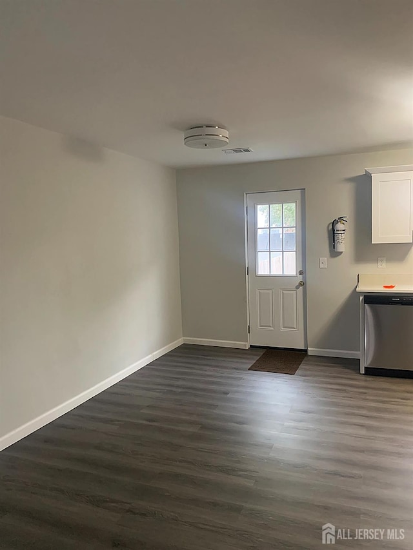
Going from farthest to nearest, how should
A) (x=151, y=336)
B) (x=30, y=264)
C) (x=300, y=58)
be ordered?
(x=151, y=336) > (x=30, y=264) > (x=300, y=58)

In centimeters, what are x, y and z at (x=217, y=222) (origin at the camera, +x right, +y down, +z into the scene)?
(15, -70, 566)

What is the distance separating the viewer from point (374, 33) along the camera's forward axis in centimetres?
201

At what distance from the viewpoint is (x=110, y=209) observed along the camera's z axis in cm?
439

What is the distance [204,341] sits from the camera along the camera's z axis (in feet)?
19.4

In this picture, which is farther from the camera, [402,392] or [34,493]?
[402,392]

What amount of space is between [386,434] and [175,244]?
11.7ft

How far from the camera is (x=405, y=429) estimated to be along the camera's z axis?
3225mm

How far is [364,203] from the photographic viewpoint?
4.89 m

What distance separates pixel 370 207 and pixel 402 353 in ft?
5.48

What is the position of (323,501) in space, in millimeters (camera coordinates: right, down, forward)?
(660, 1281, 2404)

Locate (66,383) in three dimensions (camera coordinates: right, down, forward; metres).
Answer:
(-1.24, 0.97, 3.79)

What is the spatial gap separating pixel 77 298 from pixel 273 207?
2.76 m

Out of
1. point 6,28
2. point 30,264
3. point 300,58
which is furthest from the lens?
point 30,264

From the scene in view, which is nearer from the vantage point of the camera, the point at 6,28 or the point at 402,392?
the point at 6,28

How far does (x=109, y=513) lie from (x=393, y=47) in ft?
9.54

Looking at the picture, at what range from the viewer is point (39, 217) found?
347 centimetres

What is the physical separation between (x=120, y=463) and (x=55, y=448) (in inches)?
22.9

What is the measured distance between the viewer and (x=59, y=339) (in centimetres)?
370

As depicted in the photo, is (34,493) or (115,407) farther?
(115,407)

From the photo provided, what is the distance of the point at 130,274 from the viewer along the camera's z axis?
4.78 meters

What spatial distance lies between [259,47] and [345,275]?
344cm

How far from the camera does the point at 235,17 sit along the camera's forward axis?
1.82 meters
